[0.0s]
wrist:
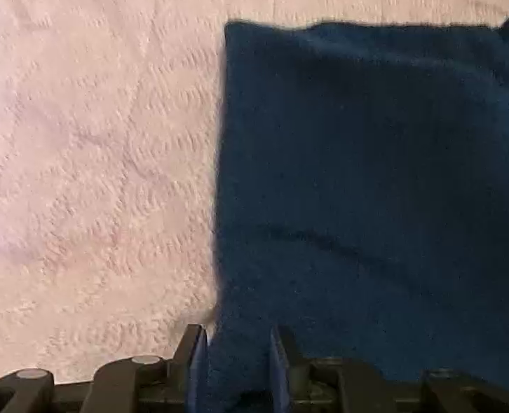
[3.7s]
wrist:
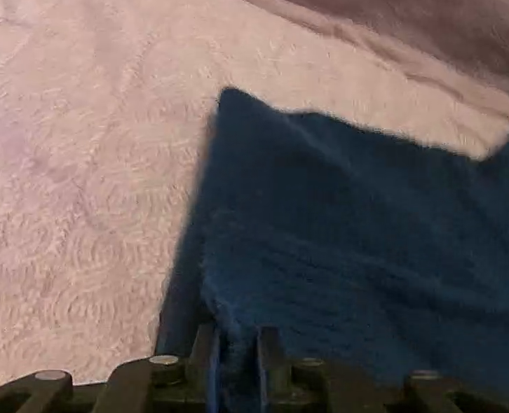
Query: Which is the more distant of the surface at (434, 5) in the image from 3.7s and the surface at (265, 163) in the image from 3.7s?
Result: Comparing how far the surface at (434, 5) in the image from 3.7s and the surface at (265, 163) in the image from 3.7s are from the camera, the farther is the surface at (434, 5) in the image from 3.7s.
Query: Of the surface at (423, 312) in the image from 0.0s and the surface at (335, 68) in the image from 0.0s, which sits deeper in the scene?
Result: Of the surface at (423, 312) in the image from 0.0s and the surface at (335, 68) in the image from 0.0s, the one sitting further away is the surface at (335, 68) in the image from 0.0s.
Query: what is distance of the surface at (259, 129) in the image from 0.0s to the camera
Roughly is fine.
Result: Seen from the camera, the surface at (259, 129) in the image from 0.0s lies at a depth of 23 centimetres.
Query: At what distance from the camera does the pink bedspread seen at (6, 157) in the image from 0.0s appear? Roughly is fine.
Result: The photo places the pink bedspread seen at (6, 157) in the image from 0.0s at a depth of 24 centimetres.
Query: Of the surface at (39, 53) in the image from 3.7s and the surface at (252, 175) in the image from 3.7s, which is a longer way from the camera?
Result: In terms of distance to the camera, between the surface at (39, 53) in the image from 3.7s and the surface at (252, 175) in the image from 3.7s the larger belongs to the surface at (39, 53) in the image from 3.7s.
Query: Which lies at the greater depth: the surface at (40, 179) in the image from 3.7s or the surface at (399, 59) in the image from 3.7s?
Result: Of the surface at (40, 179) in the image from 3.7s and the surface at (399, 59) in the image from 3.7s, the more distant from the viewpoint is the surface at (399, 59) in the image from 3.7s.
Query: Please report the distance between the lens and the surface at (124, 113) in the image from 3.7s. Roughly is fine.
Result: The surface at (124, 113) in the image from 3.7s lies at roughly 25 centimetres from the camera.
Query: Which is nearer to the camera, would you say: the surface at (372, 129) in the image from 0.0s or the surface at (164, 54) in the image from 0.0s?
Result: Between the surface at (372, 129) in the image from 0.0s and the surface at (164, 54) in the image from 0.0s, the one that comes first in depth is the surface at (372, 129) in the image from 0.0s.
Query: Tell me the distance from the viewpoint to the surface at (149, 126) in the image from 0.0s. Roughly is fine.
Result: The z-distance from the camera to the surface at (149, 126) in the image from 0.0s is 25 centimetres.
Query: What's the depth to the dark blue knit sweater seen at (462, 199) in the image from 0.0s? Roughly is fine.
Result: By my estimate, the dark blue knit sweater seen at (462, 199) in the image from 0.0s is 20 centimetres from the camera.
